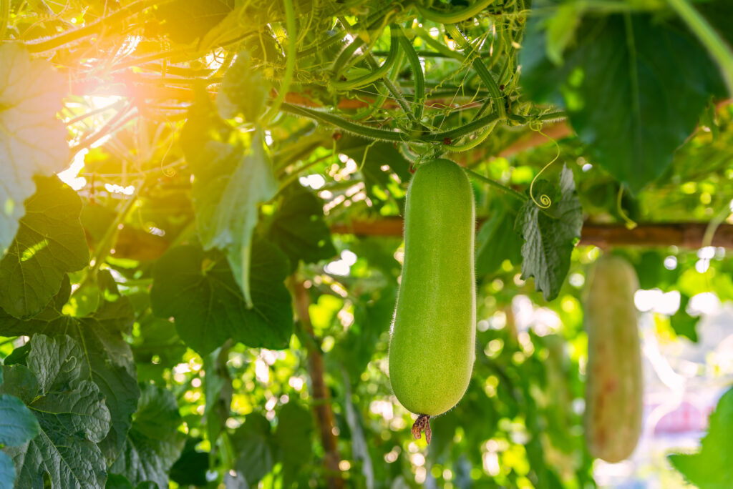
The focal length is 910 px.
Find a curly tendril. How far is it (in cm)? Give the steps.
Location: (543, 196)
Edges: (541, 121), (542, 208)
Size in the image = √((542 - 541)² + (208 - 121)²) = 87 px
Real size ≈ 9.4 cm
Distance from the camera = focal length × real size / size in the image = 910 × 9.4 / 87 = 98.3 cm
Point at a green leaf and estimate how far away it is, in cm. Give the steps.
Location: (624, 89)
Edges: (523, 43), (696, 122)
Size in the image = √((696 - 523)² + (122 - 43)²) = 190 px
Real size ≈ 13.2 cm
Distance from the camera = focal length × real size / size in the image = 910 × 13.2 / 190 = 63.2 cm
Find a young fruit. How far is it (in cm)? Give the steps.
Location: (435, 294)
Edges: (429, 440), (444, 159)
Size in the image = √((444 - 429)² + (440 - 159)²) = 281 px
Real size ≈ 25.9 cm
Distance from the camera = focal length × real size / size in the image = 910 × 25.9 / 281 = 83.9 cm
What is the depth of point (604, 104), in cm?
63.1
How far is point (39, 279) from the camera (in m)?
0.890
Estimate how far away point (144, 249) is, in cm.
131.2
